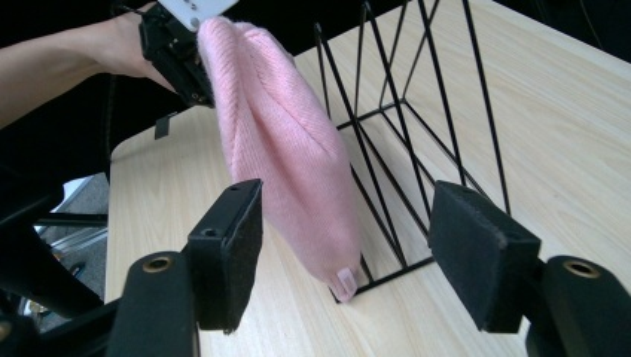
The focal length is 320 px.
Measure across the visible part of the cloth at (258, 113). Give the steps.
Physical span ~ 19.5 cm
Endpoints: (203, 22), (356, 272)
Span in pixels = sqrt((356 - 203)**2 + (272 - 22)**2) = 293 px
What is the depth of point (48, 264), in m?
0.480
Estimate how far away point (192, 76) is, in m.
0.320
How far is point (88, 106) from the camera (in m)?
1.026
